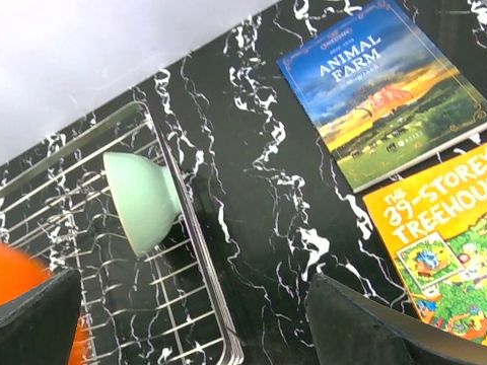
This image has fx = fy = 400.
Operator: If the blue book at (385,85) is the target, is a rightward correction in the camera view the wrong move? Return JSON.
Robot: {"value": "no"}
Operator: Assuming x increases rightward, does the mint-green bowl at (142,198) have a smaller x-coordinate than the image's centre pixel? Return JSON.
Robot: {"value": "yes"}
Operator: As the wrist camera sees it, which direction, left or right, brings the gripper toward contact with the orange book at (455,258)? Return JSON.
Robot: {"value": "right"}
